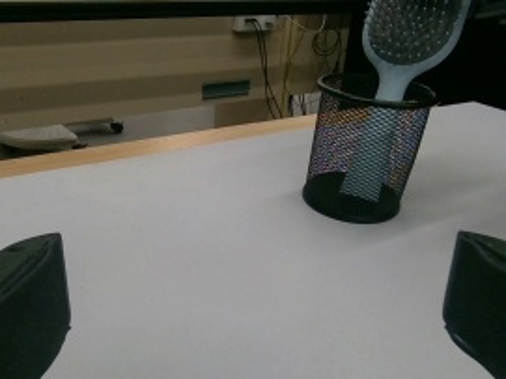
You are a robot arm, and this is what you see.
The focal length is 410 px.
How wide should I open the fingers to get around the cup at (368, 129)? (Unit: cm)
7.6 centimetres

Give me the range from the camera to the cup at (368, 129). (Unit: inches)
11.3 inches

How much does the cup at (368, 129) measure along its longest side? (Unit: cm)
12.0 centimetres

